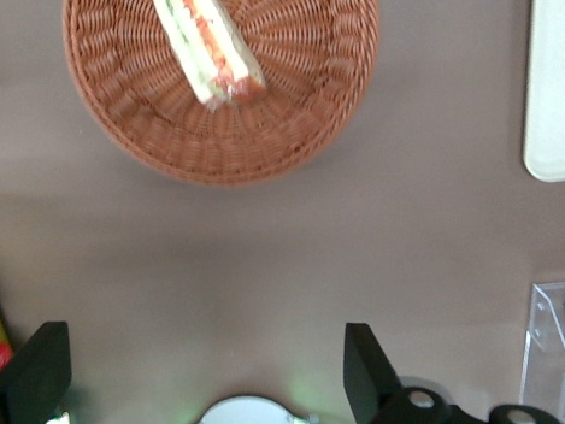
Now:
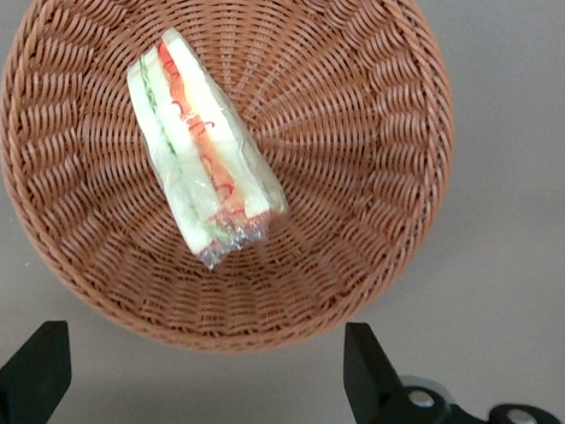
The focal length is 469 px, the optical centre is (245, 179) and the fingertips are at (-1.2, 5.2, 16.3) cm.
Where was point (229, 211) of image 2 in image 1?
[224, 76]
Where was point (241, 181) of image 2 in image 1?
[231, 59]
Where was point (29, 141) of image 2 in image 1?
[84, 37]
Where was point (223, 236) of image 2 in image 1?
[220, 92]
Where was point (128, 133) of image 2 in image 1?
[151, 31]
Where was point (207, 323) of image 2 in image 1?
[211, 166]
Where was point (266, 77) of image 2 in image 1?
out of view
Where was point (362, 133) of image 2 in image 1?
[319, 29]
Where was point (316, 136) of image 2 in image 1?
[286, 32]
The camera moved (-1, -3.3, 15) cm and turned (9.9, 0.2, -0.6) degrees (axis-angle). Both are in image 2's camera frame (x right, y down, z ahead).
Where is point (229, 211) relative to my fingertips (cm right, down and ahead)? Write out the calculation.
In image 1: (224, 76)
Lens distortion: small
Without the rotation = (224, 76) rotated by (-9.9, -0.2, 0.6) degrees = (223, 158)
Parallax in y = 158 - 211 = -53 px
Pixels from centre = 158 - 179 = -21 px
Depth = (focal length * move down - pixels from centre * move ahead) / parallax = (469 * (-3.3) - (-21) * 15) / (-53) = (-1547.7 - (-315)) / (-53) = -1232.7 / (-53) = 23.3 cm
Right of the camera = (x - centre x) * depth / focal length = (229 - 245) * 23.3 / 469 = -0.8 cm
Down from the camera = (y - centre y) * depth / focal length = (211 - 179) * 23.3 / 469 = 1.6 cm
Offset = (right, down, depth) - fingertips = (-0.8, 1.6, 23.3) - (-1.2, 5.2, 16.3) = (0.4, -3.6, 7.0) cm
Would the fingertips close on that exact spot? no
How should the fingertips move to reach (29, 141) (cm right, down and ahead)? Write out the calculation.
In image 1: (84, 37)
Lens distortion: small
Without the rotation = (84, 37) rotated by (-9.9, -0.2, 0.6) degrees = (89, 120)
Parallax in x = 89 - 29 = 60 px
Pixels from centre = 89 - 245 = -156 px
Depth = (focal length * move right - pixels from centre * move ahead) / parallax = (469 * (-1) - (-156) * 15) / 60 = (-469 - (-2340)) / 60 = 1871 / 60 = 31.2 cm
Right of the camera = (x - centre x) * depth / focal length = (29 - 245) * 31.2 / 469 = -14.4 cm
Down from the camera = (y - centre y) * depth / focal length = (141 - 179) * 31.2 / 469 = -2.5 cm
Offset = (right, down, depth) - fingertips = (-14.4, -2.5, 31.2) - (-1.2, 5.2, 16.3) = (-13.2, -7.7, 14.9) cm
Would the fingertips close on that exact spot? no
